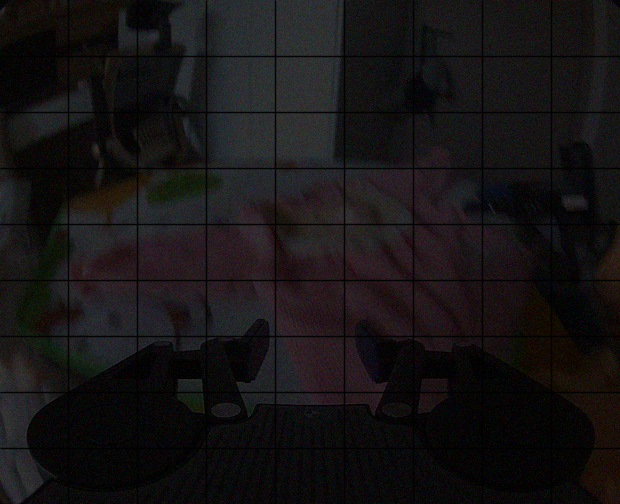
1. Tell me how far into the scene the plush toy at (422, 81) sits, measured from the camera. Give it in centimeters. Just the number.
97.4
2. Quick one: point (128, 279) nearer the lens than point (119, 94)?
Yes
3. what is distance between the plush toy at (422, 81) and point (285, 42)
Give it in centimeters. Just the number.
57.1
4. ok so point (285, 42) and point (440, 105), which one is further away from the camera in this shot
point (440, 105)
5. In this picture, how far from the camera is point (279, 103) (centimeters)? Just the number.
96.0
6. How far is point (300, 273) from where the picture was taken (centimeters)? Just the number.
31.2
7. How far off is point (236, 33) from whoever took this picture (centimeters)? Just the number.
87.8
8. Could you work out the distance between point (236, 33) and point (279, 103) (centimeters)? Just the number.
38.2
